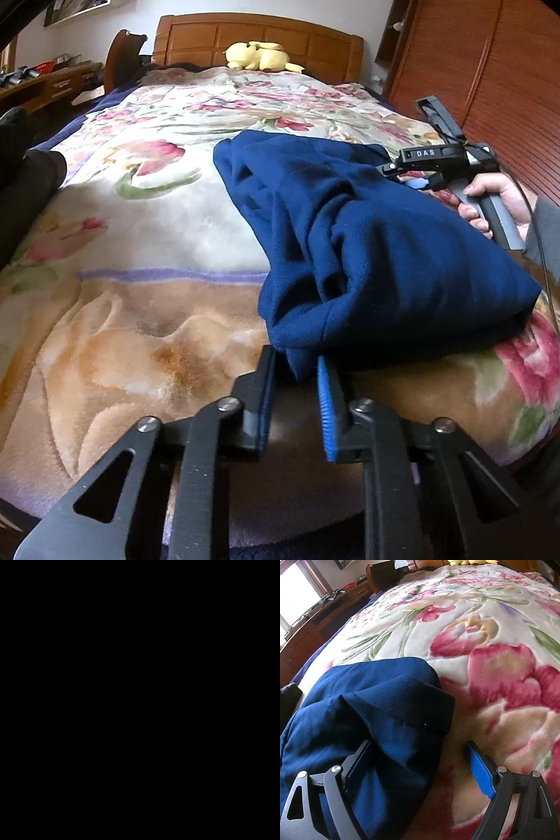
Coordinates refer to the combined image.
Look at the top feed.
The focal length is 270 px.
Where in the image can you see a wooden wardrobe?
[518,86]

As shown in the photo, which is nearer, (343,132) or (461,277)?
(461,277)

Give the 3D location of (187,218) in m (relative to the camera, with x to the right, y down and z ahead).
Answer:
(-0.078, -0.052, 0.210)

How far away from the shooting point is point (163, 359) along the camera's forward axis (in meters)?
0.105

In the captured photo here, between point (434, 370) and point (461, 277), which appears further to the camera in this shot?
point (434, 370)

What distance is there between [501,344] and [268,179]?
209 millimetres

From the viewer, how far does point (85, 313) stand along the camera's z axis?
11.6cm

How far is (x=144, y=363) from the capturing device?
0.329ft

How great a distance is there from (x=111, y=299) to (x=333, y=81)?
6.067ft

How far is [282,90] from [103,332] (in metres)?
1.229

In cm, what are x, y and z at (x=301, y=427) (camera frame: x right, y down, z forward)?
(0.8, 6.2, 10.0)

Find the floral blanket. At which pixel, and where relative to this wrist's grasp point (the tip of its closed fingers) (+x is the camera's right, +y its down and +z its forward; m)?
(140, 241), offset (-0.115, -0.068, 0.053)

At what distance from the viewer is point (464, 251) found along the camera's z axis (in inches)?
4.65

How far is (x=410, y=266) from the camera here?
10.5 centimetres

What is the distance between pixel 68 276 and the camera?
0.459 ft

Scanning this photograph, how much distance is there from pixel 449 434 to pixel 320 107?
2.914ft

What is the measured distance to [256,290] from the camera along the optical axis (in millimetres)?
163

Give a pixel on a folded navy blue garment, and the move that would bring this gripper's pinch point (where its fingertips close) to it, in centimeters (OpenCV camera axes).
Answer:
(381, 241), offset (3.5, -5.5, -2.2)

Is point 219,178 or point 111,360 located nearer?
point 111,360

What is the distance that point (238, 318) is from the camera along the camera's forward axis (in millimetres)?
142

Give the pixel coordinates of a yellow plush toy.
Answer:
(256,56)
